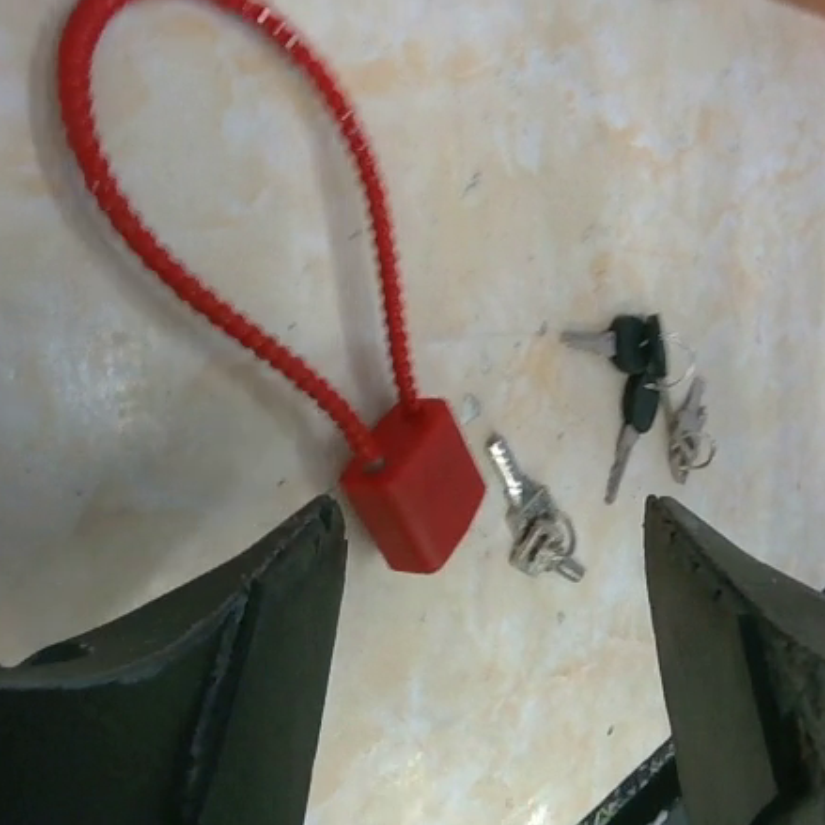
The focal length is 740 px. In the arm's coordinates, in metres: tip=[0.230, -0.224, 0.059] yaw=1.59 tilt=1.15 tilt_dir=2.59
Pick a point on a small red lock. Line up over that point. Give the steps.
Small red lock: pixel (418, 504)
Where the gripper would land: (399, 507)
Error right in the picture ≈ 0.007 m
Error up in the picture ≈ 0.000 m
Picture right, in the arm's axes = (cos(yaw), sin(yaw)) = (cos(1.59), sin(1.59)) = (-0.019, 1.000)
Picture up, in the arm's axes = (-sin(yaw), cos(yaw)) = (-1.000, -0.019)
Move = error right · picture right + error up · picture up = 0.007 · (-0.019, 1.000) + 0.000 · (-1.000, -0.019) = (0.000, 0.007) m
Goal = tip + move = (0.230, -0.224) + (0.000, 0.007) = (0.230, -0.217) m
Distance to move = √(0.000² + 0.007²) = 0.007 m
Lined up already (within 0.02 m)? 0.007 < 0.02, so yes
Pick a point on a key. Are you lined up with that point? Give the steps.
Key: pixel (639, 401)
Where the gripper would land: (399, 507)
Error right in the picture ≈ 0.138 m
Error up in the picture ≈ 0.028 m
Picture right, in the arm's axes = (cos(yaw), sin(yaw)) = (cos(1.59), sin(1.59)) = (-0.019, 1.000)
Picture up, in the arm's axes = (-sin(yaw), cos(yaw)) = (-1.000, -0.019)
Move = error right · picture right + error up · picture up = 0.138 · (-0.019, 1.000) + 0.028 · (-1.000, -0.019) = (-0.031, 0.137) m
Goal = tip + move = (0.230, -0.224) + (-0.031, 0.137) = (0.199, -0.087) m
Distance to move = √((-0.031)² + 0.137²) = 0.140 m
Lined up (within 0.02 m)? 0.140 ≥ 0.02, so no
